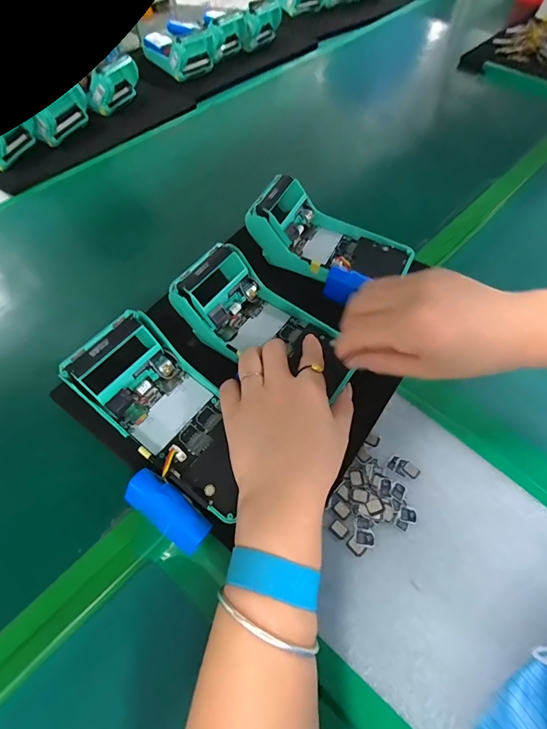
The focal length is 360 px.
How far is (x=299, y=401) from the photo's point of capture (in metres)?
0.26

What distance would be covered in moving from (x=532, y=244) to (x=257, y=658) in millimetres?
613

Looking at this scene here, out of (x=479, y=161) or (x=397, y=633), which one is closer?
(x=397, y=633)

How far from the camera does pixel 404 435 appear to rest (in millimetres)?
325

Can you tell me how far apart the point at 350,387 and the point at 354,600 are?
160 millimetres

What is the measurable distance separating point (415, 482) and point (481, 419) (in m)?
0.09

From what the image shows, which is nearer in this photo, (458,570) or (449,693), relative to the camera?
(449,693)

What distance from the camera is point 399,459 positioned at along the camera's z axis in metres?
0.32

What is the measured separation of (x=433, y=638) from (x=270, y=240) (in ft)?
1.18

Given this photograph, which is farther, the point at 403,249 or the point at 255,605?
the point at 403,249

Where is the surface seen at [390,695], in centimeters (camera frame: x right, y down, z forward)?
(7.6, 21.5, 23.6)

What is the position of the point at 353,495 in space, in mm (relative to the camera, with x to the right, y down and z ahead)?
(66, 108, 300)

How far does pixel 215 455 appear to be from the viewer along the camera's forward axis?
0.29 m

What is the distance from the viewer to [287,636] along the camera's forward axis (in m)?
0.20

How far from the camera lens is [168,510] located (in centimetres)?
25.4

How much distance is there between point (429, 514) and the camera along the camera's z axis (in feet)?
0.96

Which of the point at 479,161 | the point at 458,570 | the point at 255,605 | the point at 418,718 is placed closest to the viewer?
the point at 255,605

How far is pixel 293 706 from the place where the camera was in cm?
18.9

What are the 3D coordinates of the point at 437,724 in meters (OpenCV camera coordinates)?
(0.103, 0.225, 0.227)

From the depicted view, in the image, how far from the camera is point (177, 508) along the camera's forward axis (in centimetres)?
25.5

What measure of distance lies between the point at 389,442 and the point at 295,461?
0.12 metres

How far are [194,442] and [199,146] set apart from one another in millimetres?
873

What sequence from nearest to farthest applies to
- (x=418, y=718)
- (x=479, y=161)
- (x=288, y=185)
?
(x=418, y=718), (x=288, y=185), (x=479, y=161)
